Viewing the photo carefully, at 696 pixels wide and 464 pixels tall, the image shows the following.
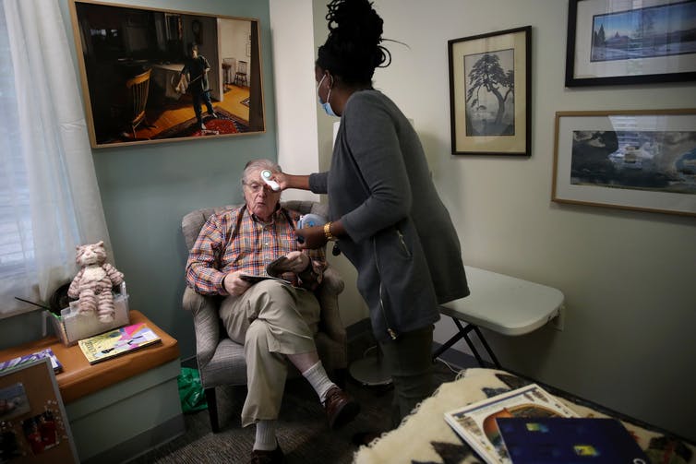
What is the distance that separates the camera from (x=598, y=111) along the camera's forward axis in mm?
1899

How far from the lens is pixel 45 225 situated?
1944 millimetres

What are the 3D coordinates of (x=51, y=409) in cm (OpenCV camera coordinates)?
(-102, 61, 165)

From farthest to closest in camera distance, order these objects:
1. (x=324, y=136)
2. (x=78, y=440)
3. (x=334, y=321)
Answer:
(x=324, y=136) > (x=334, y=321) > (x=78, y=440)

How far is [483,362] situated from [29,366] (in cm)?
190

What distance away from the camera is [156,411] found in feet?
6.57

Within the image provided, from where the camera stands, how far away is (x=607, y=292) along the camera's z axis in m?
2.03

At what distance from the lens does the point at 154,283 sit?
2.42m

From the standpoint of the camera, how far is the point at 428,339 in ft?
4.90

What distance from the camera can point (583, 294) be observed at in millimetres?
2104

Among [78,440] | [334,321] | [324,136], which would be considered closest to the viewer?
[78,440]

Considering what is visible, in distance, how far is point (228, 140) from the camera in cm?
262

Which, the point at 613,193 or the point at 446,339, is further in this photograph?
the point at 446,339

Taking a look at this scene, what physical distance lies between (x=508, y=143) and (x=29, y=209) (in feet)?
6.80

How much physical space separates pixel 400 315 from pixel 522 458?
1.81ft

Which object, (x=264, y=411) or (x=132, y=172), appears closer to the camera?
(x=264, y=411)

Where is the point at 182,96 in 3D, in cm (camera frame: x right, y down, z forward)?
(-81, -67, 235)

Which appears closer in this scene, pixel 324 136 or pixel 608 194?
pixel 608 194

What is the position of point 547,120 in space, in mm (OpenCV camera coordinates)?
(865, -483, 2068)

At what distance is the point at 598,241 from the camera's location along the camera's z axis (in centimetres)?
202

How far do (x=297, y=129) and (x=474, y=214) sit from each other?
107 cm

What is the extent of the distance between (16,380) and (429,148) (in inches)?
79.5

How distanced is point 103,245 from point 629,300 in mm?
2235
